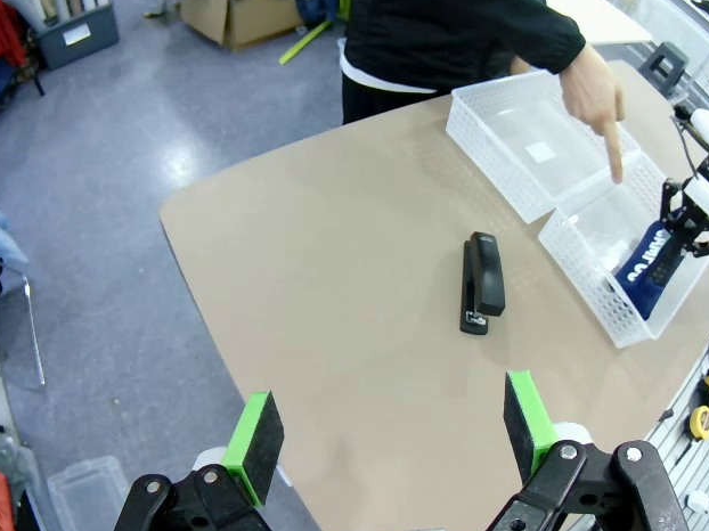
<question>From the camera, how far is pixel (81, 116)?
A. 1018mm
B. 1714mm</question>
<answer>B.</answer>
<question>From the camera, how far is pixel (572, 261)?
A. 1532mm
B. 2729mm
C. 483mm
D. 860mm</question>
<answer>C.</answer>
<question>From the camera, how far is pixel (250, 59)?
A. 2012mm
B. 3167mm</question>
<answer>A.</answer>
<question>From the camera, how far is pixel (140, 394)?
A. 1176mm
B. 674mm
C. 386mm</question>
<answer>A.</answer>
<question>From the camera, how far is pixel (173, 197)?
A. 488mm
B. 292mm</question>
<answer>A.</answer>
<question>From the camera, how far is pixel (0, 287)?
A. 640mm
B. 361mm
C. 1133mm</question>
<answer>C.</answer>
